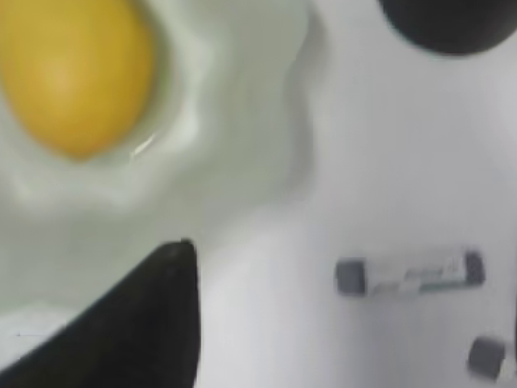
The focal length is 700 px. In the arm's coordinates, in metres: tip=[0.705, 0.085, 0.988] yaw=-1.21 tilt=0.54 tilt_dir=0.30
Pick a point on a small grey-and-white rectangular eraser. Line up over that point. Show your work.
Small grey-and-white rectangular eraser: at (410, 275)
Spot straight below the gripper: (332, 257)
Error right in the image ≈ 0.035 m
Error up in the image ≈ -0.008 m
Image right, in the arm's axes = (cos(yaw), sin(yaw)) = (cos(-1.21), sin(-1.21)) = (0.353, -0.936)
Image up, in the arm's axes = (-sin(yaw), cos(yaw)) = (0.936, 0.353)
Move = error right * image right + error up * image up = 0.035 * (0.353, -0.936) + (-0.008) * (0.936, 0.353) = (0.005, -0.036) m
Goal = tip + move = (0.705, 0.085) + (0.005, -0.036) = (0.710, 0.049) m
Length of the move = sqrt(0.005^2 + (-0.036)^2) = 0.036 m
Already lined up (within 0.02 m)? 0.036 >= 0.02, so no
